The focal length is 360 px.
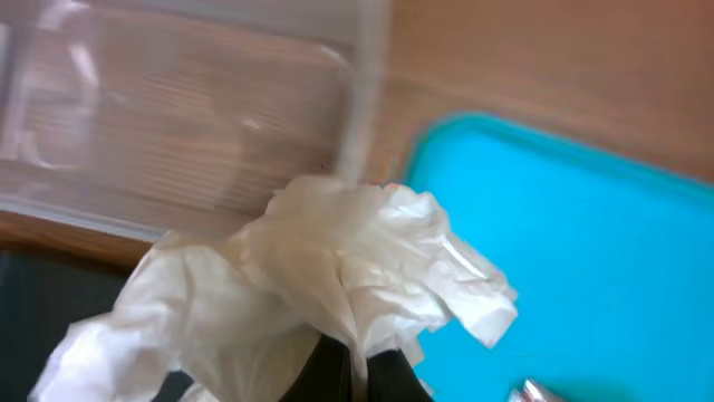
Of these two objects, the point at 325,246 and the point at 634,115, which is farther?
the point at 634,115

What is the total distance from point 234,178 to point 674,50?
1.238ft

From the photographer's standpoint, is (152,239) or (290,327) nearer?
(290,327)

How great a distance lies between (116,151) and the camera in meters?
0.31

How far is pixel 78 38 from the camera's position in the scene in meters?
0.31

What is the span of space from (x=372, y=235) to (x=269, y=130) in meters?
0.24

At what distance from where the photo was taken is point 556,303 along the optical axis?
29.5 centimetres

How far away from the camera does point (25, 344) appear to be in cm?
31.7

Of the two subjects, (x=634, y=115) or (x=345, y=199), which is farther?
(x=634, y=115)

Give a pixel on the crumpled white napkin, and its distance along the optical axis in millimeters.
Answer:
[336, 262], 90 millimeters

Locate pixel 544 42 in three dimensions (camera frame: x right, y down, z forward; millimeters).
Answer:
(154, -132, 297)

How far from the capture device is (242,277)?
104mm

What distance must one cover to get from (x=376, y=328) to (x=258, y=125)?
262 millimetres

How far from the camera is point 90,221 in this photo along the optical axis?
1.029 ft

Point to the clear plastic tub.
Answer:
[169, 134]

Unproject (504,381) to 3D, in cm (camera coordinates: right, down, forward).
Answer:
(12.1, 14.8, 29.8)

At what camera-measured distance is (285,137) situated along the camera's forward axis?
307 mm

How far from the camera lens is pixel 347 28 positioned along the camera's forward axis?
0.999 feet

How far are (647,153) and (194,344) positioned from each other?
13.80 inches
